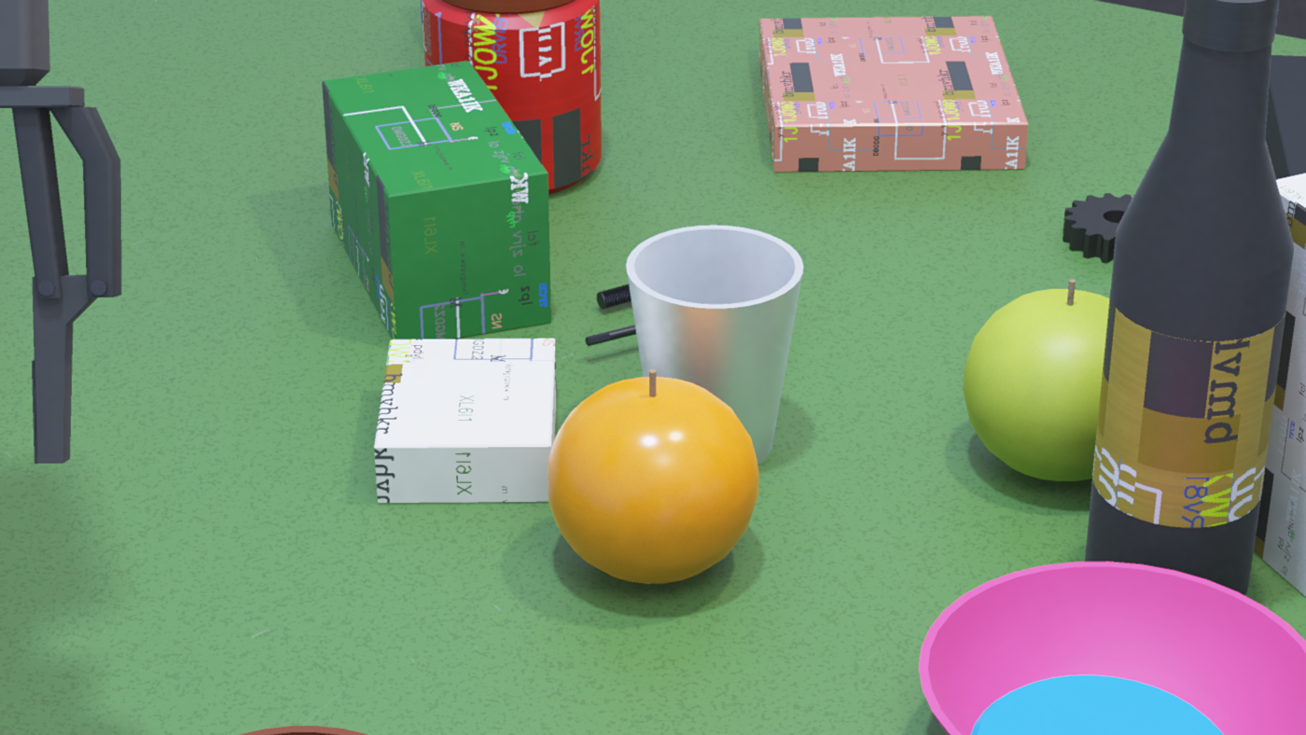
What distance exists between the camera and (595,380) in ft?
3.63

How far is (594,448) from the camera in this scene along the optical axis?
37.17 inches

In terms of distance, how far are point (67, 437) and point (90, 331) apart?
0.36m

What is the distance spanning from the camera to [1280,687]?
0.89 m

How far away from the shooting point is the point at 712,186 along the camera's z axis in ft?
4.14

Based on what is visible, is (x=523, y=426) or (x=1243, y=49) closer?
(x=1243, y=49)

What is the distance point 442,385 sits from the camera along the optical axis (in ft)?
3.44

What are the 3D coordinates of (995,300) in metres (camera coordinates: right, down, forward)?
(0.149, -0.029, 1.164)

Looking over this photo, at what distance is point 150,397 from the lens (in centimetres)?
109.4

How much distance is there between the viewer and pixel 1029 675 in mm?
916

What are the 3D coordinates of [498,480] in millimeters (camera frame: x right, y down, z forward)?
(-59, 43, 1020)

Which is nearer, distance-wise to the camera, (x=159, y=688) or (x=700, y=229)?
(x=159, y=688)

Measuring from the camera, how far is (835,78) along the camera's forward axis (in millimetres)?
1308

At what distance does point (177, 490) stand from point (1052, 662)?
345 millimetres

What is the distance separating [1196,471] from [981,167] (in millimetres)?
374

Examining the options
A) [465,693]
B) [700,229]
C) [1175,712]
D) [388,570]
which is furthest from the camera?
[700,229]

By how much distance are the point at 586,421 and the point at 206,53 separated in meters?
0.53
